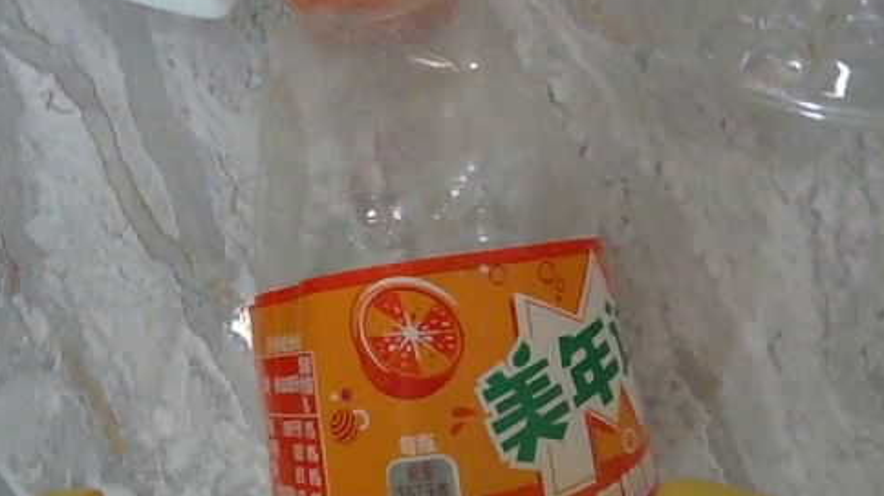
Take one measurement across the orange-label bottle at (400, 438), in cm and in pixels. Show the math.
Real size ~ 5.1 cm
Endpoints: (269, 457), (639, 404)
Size in pixels = sqrt((639 - 269)**2 + (457 - 404)**2) = 374 px
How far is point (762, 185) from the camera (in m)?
0.125
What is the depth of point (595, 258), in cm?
9.7
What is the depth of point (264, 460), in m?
0.153
